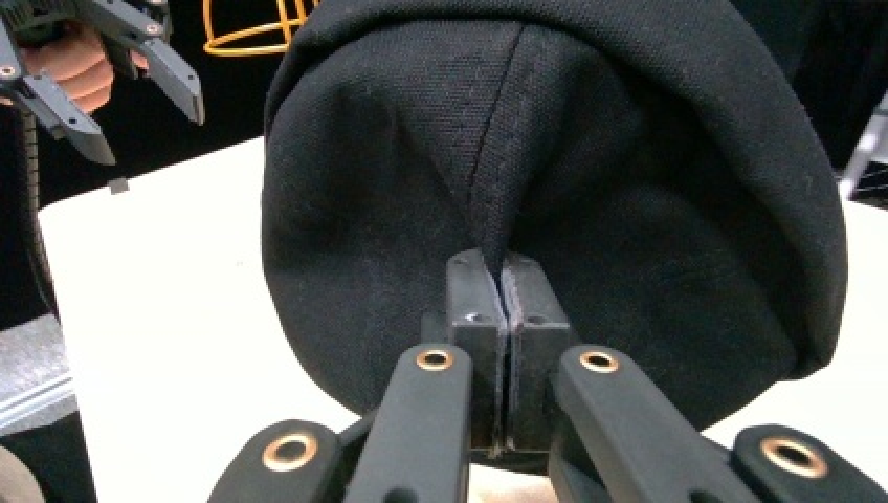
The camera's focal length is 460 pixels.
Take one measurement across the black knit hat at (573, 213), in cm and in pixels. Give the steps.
Actual span ≈ 14.9 cm
Opposite edges: (264, 213), (840, 213)
Span in pixels = 840 − 264 = 576 px
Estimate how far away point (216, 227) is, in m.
0.478
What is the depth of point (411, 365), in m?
0.068
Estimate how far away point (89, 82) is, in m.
0.266
